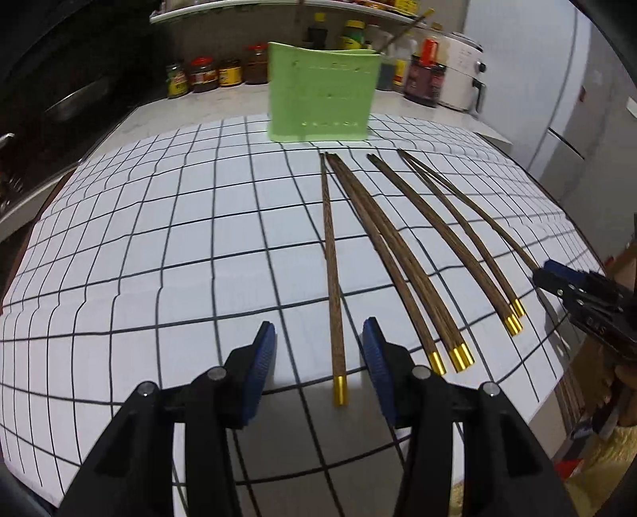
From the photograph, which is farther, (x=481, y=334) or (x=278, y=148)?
(x=278, y=148)

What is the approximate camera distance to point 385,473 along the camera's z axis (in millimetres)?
90

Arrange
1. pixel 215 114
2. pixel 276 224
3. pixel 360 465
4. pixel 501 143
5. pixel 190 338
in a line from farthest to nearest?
pixel 501 143 → pixel 215 114 → pixel 276 224 → pixel 190 338 → pixel 360 465

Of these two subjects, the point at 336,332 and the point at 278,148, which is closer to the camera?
the point at 336,332

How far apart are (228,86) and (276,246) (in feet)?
2.263

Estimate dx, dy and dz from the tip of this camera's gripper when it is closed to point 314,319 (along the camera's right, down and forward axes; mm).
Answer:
(-2, -4, 12)

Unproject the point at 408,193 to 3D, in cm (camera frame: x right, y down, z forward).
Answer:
(9.2, -7.7, 23.1)

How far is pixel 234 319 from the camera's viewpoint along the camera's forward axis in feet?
0.451

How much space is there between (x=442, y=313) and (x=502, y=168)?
41.1 cm

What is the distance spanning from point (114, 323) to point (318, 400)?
0.142 meters

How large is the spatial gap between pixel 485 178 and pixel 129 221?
18.26 inches

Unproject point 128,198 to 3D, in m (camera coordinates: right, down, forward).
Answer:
(-0.205, -0.076, 0.198)

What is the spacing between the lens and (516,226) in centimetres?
23.0

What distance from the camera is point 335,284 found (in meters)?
0.158

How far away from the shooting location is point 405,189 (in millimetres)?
235

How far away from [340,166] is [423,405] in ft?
0.792

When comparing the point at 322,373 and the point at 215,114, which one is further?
the point at 215,114

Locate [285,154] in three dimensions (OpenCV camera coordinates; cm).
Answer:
(-3.8, -13.2, 26.0)

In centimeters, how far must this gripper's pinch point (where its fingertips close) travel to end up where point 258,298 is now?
4.4

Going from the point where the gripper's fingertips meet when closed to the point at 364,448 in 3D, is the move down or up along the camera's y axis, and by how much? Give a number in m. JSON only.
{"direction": "down", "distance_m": 0.058}

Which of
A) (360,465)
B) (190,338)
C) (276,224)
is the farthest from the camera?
(276,224)

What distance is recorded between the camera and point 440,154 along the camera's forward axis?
1.034ft

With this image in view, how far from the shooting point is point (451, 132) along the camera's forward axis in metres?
0.430

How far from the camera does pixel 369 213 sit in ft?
0.671

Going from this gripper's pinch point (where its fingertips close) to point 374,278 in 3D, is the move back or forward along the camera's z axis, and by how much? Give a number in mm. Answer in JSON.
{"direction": "forward", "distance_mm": 34}

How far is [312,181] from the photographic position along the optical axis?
230mm

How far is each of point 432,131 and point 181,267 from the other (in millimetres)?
488
